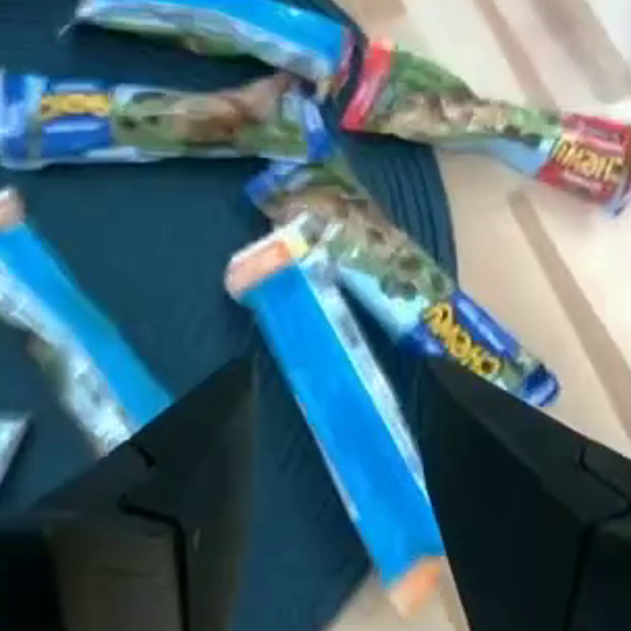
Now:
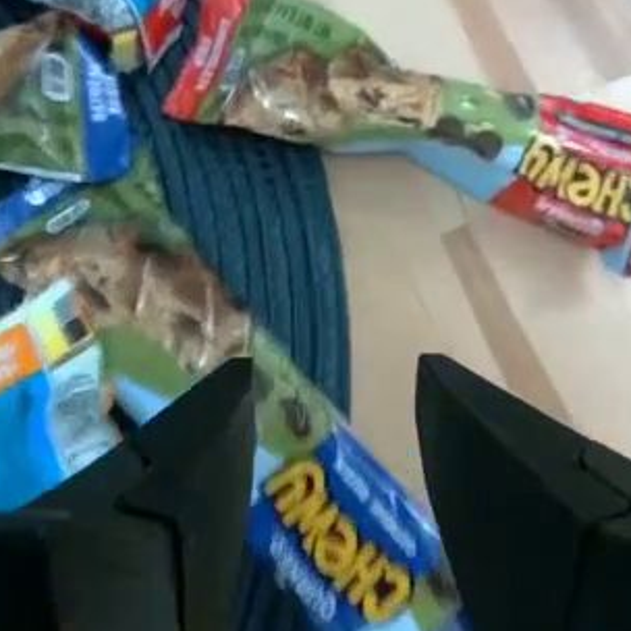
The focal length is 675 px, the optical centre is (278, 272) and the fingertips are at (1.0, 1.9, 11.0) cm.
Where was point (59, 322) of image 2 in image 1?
[302, 237]
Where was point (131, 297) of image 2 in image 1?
[342, 222]
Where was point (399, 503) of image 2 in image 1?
[494, 325]
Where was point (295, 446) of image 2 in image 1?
[437, 296]
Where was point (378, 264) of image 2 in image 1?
[470, 210]
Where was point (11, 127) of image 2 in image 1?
[269, 134]
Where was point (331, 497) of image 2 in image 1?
[456, 320]
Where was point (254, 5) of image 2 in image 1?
[396, 64]
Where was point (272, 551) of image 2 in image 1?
[428, 349]
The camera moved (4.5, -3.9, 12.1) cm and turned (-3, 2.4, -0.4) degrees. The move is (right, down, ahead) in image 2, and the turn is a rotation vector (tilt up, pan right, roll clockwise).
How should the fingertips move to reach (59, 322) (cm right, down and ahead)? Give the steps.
In image 1: (302, 237)
Lens distortion: small
Corrected for the turn = (302, 237) rotated by (3, -2.4, 0.4) degrees = (274, 202)
Parallax in x = 274 - 59 = 215 px
Pixels from centre = 274 - 278 = -4 px
Depth = (focal length * move right - pixels from centre * move ahead) / parallax = (675 * 4.5 - (-4) * 12.1) / 215 = (3037.5 - (-48.4)) / 215 = 3085.9 / 215 = 14.4 cm
Right of the camera = (x - centre x) * depth / focal length = (59 - 278) * 14.4 / 675 = -4.7 cm
Down from the camera = (y - centre y) * depth / focal length = (322 - 272) * 14.4 / 675 = 1.1 cm
Offset = (right, down, depth) - fingertips = (-4.7, 1.1, 14.4) - (1.0, 1.9, 11.0) = (-5.7, -0.8, 3.4) cm
Would closing now pinch that exact spot? no
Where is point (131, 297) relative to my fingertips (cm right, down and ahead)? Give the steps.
In image 1: (342, 222)
Lens distortion: small
Corrected for the turn = (342, 222) rotated by (3, -2.4, 0.4) degrees = (314, 187)
Parallax in x = 314 - 131 = 183 px
Pixels from centre = 314 - 278 = 36 px
Depth = (focal length * move right - pixels from centre * move ahead) / parallax = (675 * 4.5 - 36 * 12.1) / 183 = (3037.5 - 435.6) / 183 = 2601.9 / 183 = 14.2 cm
Right of the camera = (x - centre x) * depth / focal length = (131 - 278) * 14.2 / 675 = -3.1 cm
Down from the camera = (y - centre y) * depth / focal length = (297 - 272) * 14.2 / 675 = 0.5 cm
Offset = (right, down, depth) - fingertips = (-3.1, 0.5, 14.2) - (1.0, 1.9, 11.0) = (-4.1, -1.4, 3.2) cm
Would closing now pinch that exact spot? no
